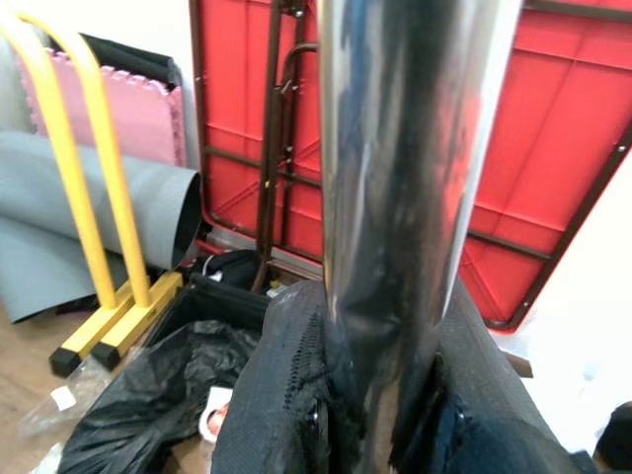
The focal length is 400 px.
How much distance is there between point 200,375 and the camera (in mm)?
805

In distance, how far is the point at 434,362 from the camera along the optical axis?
8.2 centimetres

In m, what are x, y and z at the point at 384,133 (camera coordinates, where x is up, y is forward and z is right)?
(0.017, 0.068, 0.011)

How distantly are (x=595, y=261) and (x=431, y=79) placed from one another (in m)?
0.98

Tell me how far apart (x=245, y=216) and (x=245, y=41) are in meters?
0.45

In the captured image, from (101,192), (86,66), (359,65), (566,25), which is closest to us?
(359,65)

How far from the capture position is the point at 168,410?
0.72 m

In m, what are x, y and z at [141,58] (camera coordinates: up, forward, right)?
(0.449, 1.031, -0.450)

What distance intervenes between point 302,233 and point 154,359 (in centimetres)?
47.1

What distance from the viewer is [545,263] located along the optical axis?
0.82 m

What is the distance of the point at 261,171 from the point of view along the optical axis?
929mm

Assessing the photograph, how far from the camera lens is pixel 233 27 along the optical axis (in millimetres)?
851

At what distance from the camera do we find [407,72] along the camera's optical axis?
0.06m

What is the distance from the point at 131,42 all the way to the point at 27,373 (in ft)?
2.86

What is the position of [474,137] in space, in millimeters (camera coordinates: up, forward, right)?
(16, 69, 27)

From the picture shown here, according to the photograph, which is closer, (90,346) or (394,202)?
(394,202)

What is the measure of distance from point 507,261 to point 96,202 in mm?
933

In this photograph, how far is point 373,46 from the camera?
0.207 feet

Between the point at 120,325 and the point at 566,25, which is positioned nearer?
the point at 566,25

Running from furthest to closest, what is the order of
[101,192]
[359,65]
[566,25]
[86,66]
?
[101,192]
[86,66]
[566,25]
[359,65]

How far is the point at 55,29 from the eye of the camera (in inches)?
28.54

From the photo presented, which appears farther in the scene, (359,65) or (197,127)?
(197,127)

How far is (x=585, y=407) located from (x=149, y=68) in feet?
4.03
